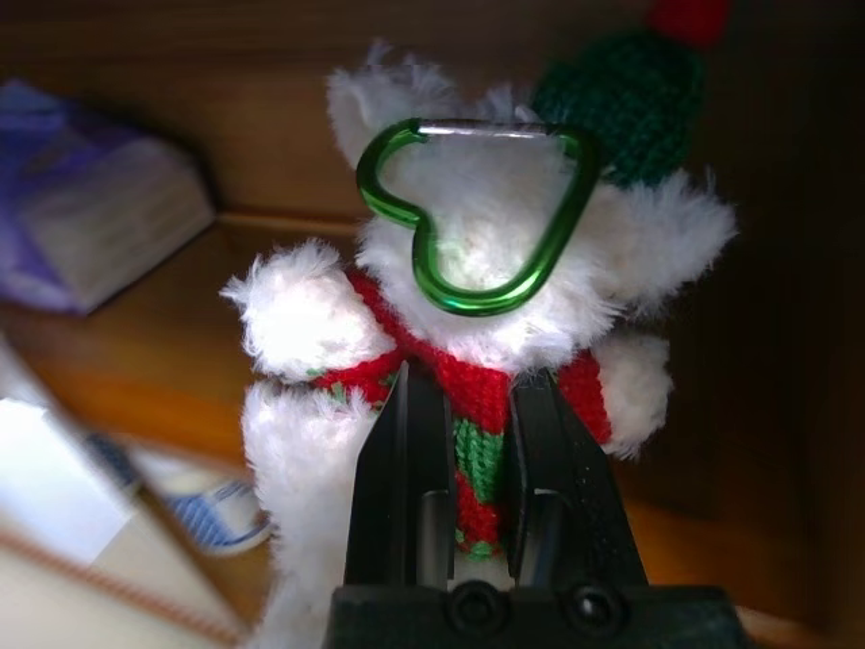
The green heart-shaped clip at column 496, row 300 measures 3.2 cm across.
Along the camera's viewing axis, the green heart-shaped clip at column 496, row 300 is 8.1 cm out.
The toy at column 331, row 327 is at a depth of 10.2 cm.
